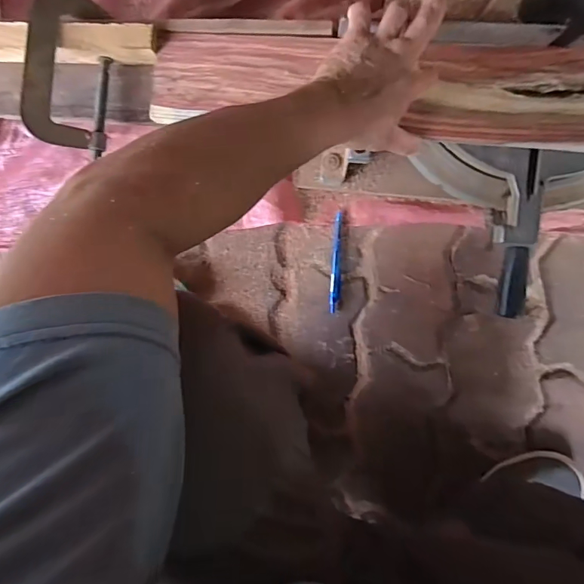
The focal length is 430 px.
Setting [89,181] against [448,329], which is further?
[448,329]

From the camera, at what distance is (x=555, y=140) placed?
1.460ft

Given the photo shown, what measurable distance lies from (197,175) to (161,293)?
79 millimetres

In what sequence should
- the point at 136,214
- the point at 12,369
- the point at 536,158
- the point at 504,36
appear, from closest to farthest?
the point at 12,369, the point at 136,214, the point at 504,36, the point at 536,158

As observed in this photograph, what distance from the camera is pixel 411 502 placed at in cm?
63.7

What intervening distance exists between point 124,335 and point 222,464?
111 mm

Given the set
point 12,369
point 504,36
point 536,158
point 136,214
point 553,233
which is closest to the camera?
point 12,369

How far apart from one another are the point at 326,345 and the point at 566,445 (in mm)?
330

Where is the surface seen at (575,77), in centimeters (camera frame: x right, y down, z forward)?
(28.5, -21.9, 43.6)

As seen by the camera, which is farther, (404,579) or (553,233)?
(553,233)

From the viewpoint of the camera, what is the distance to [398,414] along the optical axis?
0.634m

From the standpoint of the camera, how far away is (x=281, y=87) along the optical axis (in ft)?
1.497

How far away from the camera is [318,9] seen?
0.544m

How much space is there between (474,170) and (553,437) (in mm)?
370

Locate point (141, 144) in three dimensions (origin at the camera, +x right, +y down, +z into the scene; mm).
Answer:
(-89, -87, 241)

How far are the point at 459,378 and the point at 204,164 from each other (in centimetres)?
49.9

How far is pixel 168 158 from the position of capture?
0.231 meters

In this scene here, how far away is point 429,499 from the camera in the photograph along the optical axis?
633 mm

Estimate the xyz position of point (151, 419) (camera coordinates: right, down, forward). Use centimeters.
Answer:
(-5.6, 4.9, 17.3)

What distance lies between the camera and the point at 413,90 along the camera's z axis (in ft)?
1.335

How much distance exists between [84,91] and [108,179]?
399mm

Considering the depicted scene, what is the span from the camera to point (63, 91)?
0.495 m

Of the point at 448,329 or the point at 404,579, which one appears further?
the point at 448,329
